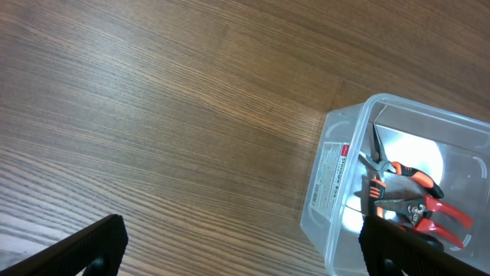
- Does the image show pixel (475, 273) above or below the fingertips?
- Pixel (475, 273) appears below the fingertips in the image.
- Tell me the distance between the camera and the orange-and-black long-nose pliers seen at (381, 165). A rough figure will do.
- Its depth is about 0.33 metres.
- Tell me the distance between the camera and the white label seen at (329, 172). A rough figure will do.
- Its depth is about 0.27 metres.
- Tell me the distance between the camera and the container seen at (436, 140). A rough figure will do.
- Its depth is about 0.36 metres.
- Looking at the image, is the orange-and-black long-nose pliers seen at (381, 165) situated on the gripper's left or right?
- Right, as far as I can tell.
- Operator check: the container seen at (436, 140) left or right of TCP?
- Right for the container seen at (436, 140).
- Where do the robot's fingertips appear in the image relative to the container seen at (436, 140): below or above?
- The robot's fingertips appear below the container seen at (436, 140) in the image.
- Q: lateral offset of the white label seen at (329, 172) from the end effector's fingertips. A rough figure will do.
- 0.09 metres right, more or less.
